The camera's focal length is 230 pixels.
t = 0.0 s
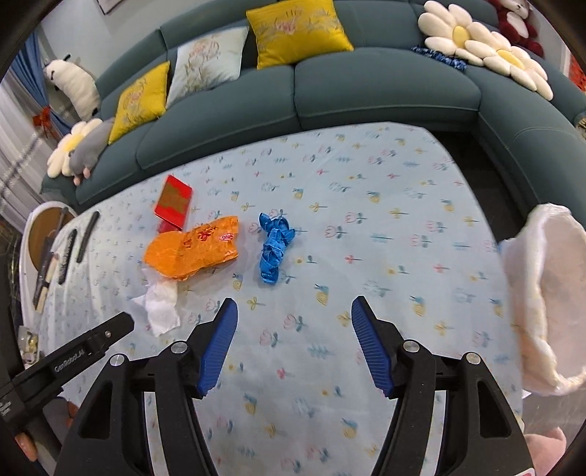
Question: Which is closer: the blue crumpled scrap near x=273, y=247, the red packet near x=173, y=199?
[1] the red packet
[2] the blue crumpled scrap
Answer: [2]

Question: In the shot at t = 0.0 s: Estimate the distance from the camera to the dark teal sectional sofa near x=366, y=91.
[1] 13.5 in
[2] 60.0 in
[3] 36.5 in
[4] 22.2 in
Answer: [4]

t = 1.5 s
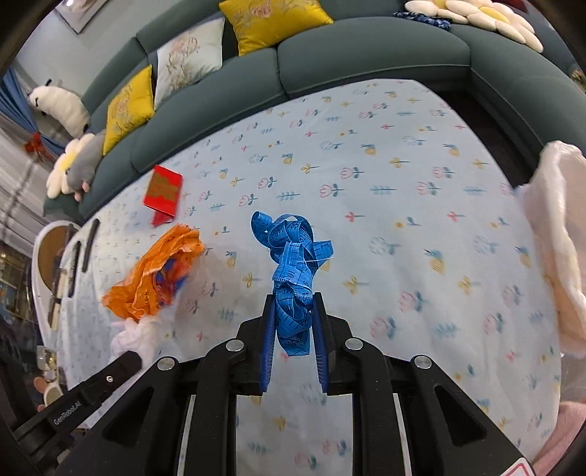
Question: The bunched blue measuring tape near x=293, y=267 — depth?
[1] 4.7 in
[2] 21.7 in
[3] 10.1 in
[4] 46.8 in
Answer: [1]

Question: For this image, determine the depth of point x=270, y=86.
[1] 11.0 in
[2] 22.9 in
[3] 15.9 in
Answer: [2]

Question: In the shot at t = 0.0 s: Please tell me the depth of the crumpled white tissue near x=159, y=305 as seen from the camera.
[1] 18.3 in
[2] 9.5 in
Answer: [2]

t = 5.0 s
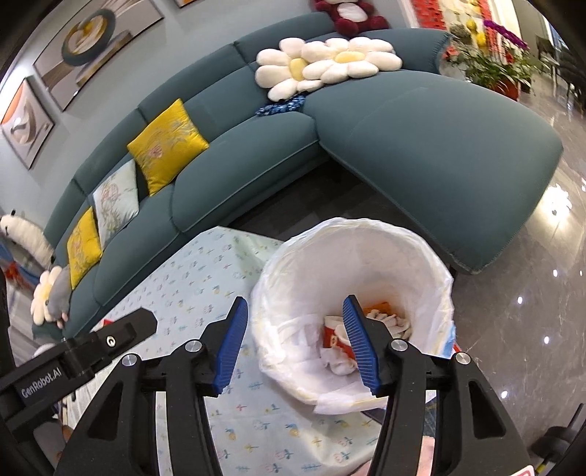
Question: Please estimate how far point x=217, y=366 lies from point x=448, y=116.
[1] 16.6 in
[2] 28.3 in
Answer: [2]

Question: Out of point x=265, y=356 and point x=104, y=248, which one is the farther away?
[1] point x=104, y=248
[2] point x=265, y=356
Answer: [1]

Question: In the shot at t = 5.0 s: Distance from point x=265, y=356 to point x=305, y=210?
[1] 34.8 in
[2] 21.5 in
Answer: [1]

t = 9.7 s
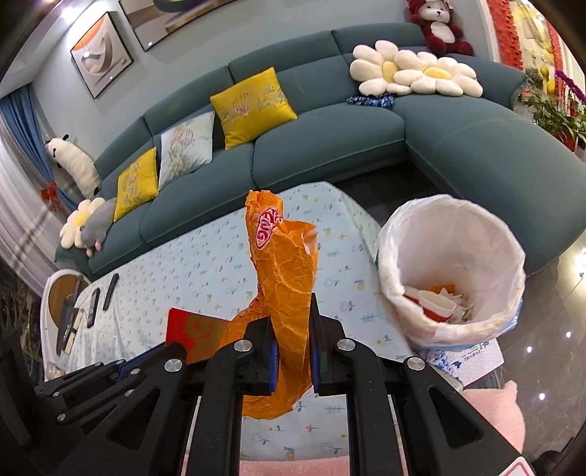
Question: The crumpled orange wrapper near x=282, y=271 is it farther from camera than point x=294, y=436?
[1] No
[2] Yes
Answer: [1]

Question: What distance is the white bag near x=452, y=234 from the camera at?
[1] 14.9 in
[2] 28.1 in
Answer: [1]

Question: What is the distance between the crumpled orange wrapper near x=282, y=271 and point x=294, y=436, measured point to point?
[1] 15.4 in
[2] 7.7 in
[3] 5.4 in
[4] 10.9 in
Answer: [4]

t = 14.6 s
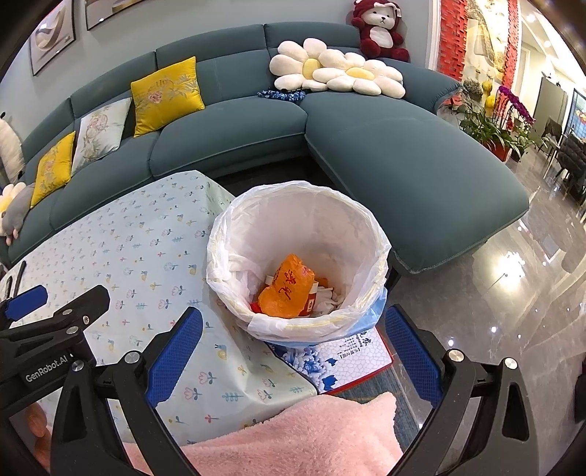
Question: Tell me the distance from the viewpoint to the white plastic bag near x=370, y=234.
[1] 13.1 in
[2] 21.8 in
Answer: [1]

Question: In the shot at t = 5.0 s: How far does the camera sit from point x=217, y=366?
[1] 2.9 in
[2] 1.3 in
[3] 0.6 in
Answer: [1]

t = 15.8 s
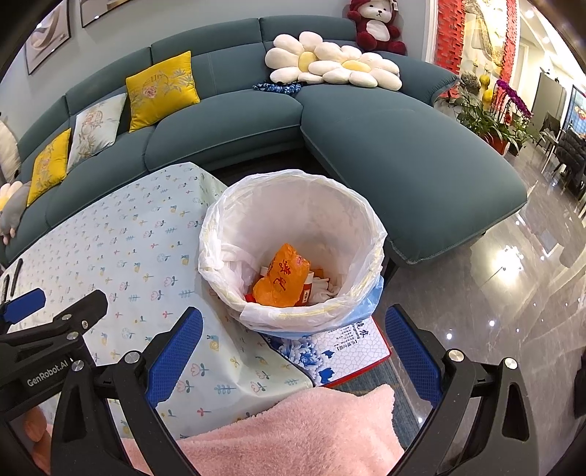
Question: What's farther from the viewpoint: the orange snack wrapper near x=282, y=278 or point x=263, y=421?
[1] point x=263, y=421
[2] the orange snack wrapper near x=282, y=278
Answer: [2]

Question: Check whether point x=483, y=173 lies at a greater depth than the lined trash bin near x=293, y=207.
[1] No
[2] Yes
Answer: [2]

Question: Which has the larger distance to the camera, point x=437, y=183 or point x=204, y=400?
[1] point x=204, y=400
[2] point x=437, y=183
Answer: [2]

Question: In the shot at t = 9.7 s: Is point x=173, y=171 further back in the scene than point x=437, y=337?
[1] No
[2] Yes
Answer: [2]

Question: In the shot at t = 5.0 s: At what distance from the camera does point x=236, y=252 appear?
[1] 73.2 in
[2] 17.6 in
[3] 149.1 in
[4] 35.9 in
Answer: [2]

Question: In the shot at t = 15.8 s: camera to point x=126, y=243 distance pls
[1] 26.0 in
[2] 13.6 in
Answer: [2]

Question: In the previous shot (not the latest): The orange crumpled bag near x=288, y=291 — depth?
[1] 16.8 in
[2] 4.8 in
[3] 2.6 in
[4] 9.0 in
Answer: [1]

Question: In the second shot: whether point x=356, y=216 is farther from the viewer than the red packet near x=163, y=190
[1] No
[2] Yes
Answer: [1]

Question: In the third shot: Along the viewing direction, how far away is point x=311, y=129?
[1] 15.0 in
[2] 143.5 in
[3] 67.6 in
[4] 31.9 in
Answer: [4]

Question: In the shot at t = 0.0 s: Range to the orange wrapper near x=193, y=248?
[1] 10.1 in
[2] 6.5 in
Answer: [1]

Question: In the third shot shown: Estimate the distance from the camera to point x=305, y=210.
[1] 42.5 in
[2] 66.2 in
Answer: [1]

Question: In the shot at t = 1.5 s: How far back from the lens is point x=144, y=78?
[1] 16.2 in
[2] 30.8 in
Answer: [2]

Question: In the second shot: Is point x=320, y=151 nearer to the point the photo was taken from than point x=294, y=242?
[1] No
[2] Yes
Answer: [1]

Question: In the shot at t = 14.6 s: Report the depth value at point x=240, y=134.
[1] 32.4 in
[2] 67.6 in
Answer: [1]

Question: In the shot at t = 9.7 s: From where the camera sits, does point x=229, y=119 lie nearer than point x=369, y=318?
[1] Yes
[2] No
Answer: [2]

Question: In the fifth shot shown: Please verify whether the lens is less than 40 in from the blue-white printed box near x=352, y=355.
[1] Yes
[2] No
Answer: [1]

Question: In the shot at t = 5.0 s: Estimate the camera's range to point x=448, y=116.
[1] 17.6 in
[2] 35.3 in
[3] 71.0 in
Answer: [1]

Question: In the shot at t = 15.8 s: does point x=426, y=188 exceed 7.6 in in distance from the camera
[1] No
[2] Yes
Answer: [2]

